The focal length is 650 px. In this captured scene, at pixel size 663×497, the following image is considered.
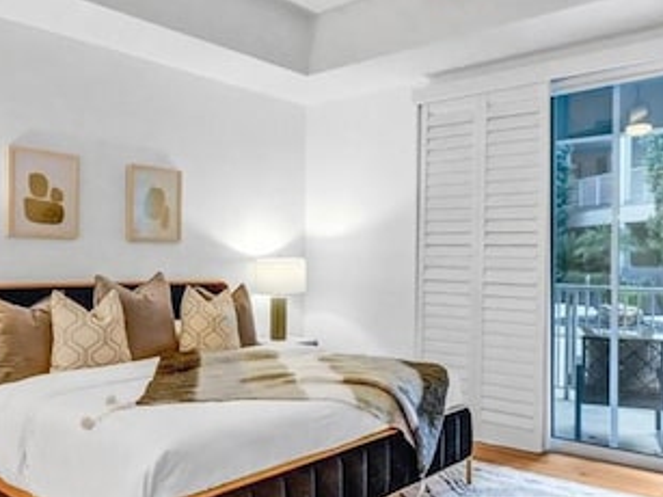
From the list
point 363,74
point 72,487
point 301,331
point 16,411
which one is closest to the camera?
point 72,487

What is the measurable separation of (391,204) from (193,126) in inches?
65.2

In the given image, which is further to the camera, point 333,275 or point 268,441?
point 333,275

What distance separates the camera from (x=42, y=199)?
4161 millimetres

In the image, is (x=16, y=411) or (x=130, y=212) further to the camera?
(x=130, y=212)

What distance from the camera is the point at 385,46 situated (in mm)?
4441

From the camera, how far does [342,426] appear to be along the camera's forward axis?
8.93ft

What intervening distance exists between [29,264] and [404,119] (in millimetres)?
2913

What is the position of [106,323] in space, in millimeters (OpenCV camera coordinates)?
(-1240, 419, 3681)

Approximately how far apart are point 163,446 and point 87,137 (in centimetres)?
283

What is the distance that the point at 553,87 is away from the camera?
4.37m

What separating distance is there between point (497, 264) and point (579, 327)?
0.71 meters

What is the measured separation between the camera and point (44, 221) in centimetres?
417

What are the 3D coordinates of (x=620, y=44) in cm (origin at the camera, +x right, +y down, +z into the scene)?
(179, -125, 398)

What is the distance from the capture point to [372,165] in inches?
214

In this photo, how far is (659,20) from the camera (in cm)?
375

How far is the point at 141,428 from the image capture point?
2288 millimetres

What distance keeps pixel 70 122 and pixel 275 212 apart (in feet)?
6.13

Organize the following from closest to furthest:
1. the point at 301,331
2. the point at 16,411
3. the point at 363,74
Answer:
the point at 16,411
the point at 363,74
the point at 301,331

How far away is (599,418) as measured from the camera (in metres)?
4.41

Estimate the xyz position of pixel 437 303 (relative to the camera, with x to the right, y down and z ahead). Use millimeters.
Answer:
(815, 424, 4937)

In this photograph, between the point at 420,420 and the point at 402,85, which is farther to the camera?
the point at 402,85

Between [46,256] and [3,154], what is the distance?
659 millimetres
